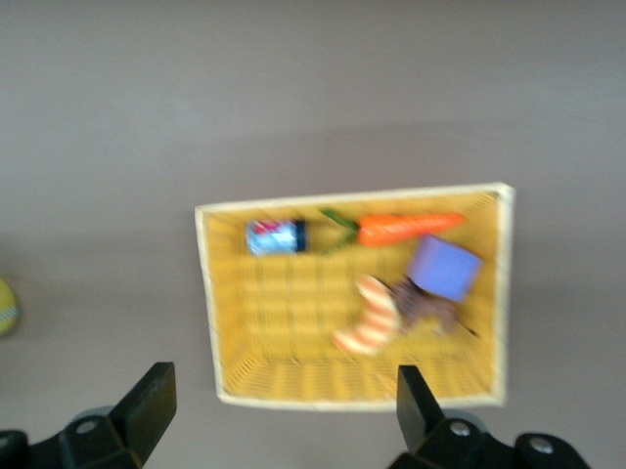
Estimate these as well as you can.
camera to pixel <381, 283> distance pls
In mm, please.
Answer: The range from the camera to pixel <381, 283> is 534 millimetres.
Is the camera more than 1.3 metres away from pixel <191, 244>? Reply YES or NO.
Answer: NO.
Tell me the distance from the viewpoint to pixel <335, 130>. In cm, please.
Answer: Pixel <335, 130> sits 52.2 centimetres from the camera.
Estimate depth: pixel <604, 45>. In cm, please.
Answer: The estimated depth of pixel <604, 45> from the camera is 48.1 centimetres.
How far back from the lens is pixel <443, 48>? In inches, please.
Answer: The camera sees pixel <443, 48> at a depth of 19.5 inches.
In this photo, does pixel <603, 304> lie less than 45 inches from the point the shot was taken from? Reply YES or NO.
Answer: YES.
